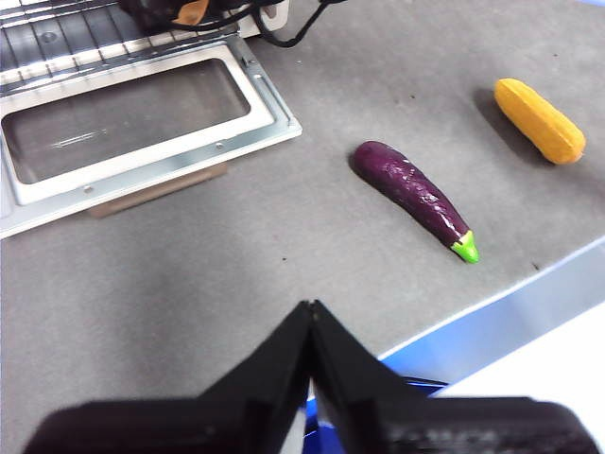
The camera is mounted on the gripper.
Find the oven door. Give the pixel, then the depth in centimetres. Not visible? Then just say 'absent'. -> [274, 104], 44.5 centimetres
